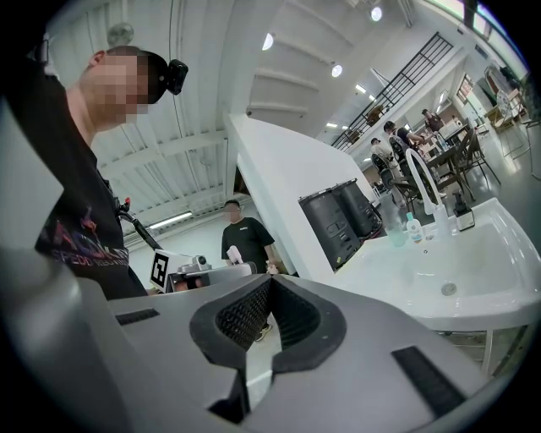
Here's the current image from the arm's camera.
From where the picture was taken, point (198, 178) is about 251 centimeters away.
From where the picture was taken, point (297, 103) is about 463 centimeters away.
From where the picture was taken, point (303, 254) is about 103 centimeters away.
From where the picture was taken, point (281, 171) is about 126 centimeters away.
